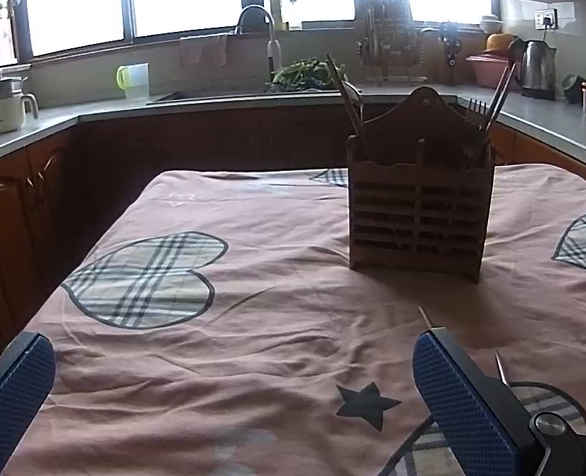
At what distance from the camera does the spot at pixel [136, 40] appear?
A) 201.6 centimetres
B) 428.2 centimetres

A)

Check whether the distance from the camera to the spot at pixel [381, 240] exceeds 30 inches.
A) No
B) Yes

A)

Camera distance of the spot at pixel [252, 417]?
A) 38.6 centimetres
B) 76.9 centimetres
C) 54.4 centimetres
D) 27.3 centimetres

D)

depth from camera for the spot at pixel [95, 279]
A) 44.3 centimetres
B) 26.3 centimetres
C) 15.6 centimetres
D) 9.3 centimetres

A)

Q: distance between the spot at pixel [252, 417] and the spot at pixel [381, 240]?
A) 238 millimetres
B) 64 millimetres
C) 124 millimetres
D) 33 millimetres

A)

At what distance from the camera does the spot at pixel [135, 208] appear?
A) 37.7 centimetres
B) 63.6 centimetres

B)

